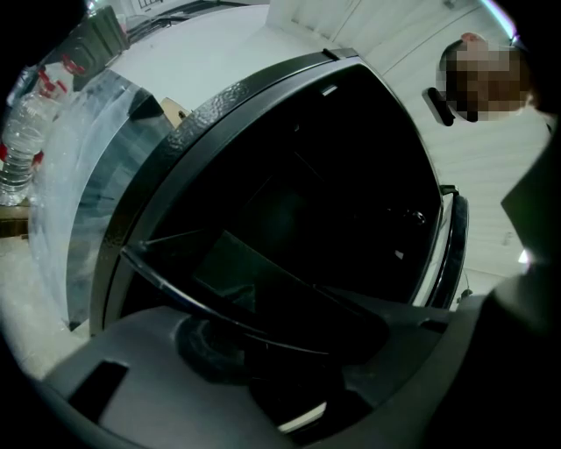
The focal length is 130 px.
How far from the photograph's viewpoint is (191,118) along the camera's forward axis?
0.056 m

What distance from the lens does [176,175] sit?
0.185 feet

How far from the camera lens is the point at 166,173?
0.179 feet

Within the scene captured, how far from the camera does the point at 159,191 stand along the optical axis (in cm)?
5.4

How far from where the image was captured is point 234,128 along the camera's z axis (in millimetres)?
63

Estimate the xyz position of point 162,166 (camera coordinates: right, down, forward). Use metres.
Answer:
(-0.063, -0.030, 0.054)

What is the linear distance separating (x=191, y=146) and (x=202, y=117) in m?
0.019

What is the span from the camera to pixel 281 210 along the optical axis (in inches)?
15.17

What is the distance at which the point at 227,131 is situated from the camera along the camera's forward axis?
6.2 cm

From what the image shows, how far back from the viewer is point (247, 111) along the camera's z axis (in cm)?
6.4

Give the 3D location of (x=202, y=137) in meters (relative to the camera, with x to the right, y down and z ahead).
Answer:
(-0.043, -0.046, 0.058)

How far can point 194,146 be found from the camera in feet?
0.189

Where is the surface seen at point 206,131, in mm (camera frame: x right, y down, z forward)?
(-41, -50, 59)
